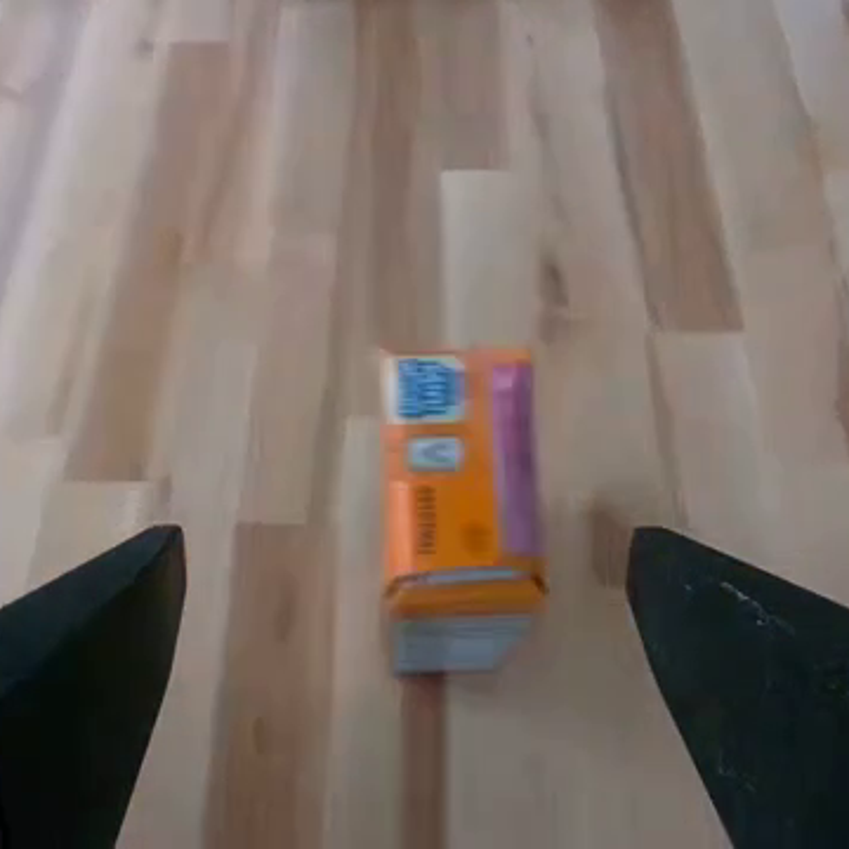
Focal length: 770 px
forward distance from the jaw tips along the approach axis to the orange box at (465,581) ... 6.3 centimeters
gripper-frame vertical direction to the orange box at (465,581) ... down
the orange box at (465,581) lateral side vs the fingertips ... right
